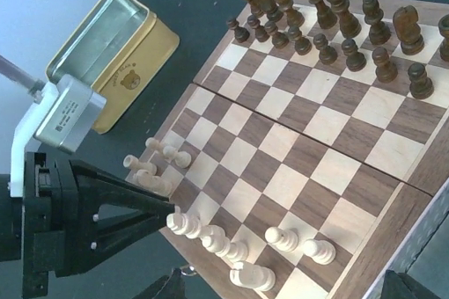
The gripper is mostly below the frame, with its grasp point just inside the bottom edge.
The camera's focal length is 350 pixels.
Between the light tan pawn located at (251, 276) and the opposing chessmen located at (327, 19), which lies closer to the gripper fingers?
The light tan pawn is closer.
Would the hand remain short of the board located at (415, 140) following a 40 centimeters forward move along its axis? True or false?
False
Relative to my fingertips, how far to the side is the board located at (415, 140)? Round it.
That's 9 centimeters right.
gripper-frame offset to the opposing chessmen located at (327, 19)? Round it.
The gripper should go 4 centimeters right, 6 centimeters up and 27 centimeters forward.
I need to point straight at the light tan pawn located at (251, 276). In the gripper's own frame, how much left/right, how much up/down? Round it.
In the gripper's own frame, pointing the fingers straight at the light tan pawn located at (251, 276) calls for a shift of 2 centimeters left and 9 centimeters down.
